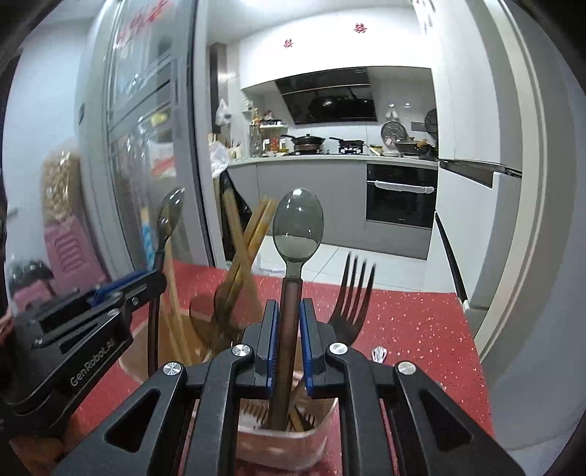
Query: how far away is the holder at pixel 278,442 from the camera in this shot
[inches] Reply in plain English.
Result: That's 3.5 in.
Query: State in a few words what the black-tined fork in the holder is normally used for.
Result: Picking up food
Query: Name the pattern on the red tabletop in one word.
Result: Speckled
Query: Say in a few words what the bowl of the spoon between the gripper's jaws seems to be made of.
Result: Shiny metal
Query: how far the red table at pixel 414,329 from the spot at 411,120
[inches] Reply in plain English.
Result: Best guess: 82.2 in.
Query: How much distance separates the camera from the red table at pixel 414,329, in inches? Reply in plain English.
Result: I'd estimate 11.8 in.
